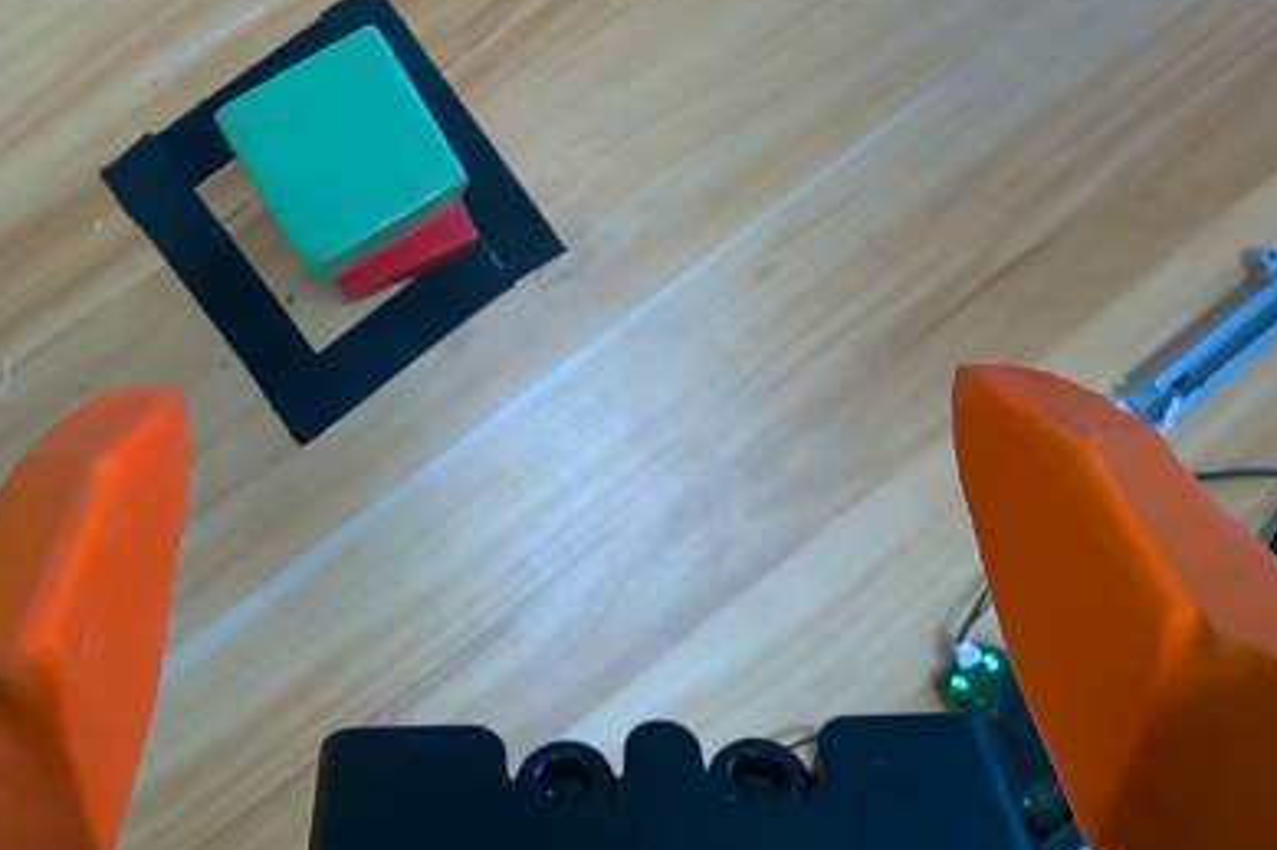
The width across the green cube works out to 1.8 inches.
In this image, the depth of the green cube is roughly 12.5 inches.
